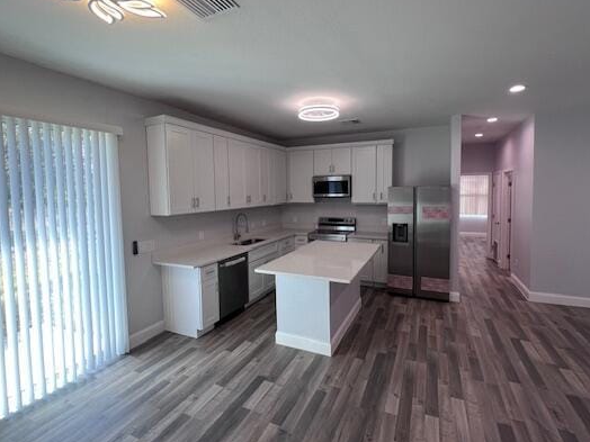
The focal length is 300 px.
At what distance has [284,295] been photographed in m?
3.24

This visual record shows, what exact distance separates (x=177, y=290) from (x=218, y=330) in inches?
26.6

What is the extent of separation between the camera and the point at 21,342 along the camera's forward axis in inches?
95.4

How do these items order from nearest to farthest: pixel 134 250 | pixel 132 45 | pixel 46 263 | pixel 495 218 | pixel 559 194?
pixel 132 45, pixel 46 263, pixel 134 250, pixel 559 194, pixel 495 218

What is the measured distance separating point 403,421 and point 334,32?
276cm

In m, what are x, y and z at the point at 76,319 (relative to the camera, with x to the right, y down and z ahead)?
(-1.95, 0.87, 2.78)

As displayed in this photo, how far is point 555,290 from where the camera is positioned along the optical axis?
13.5 ft

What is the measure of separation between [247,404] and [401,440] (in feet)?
3.76

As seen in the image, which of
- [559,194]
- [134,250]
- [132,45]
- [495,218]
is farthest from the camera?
[495,218]

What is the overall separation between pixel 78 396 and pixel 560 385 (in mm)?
3988

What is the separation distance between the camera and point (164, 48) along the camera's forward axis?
2.15 m

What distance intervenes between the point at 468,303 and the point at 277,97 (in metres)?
3.83

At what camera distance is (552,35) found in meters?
1.90

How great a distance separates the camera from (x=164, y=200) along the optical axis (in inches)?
130

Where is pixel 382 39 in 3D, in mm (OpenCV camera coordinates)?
(617, -1280, 2000)

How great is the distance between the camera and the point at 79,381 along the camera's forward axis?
9.11 feet

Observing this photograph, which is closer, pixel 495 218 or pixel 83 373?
pixel 83 373

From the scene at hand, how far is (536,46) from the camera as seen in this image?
206 cm

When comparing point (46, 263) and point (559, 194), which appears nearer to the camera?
point (46, 263)

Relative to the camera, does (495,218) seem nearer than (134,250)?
No

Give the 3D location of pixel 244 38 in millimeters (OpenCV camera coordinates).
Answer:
(-344, -1267, 1996)

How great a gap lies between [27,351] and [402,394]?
297 cm

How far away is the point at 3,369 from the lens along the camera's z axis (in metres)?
2.33
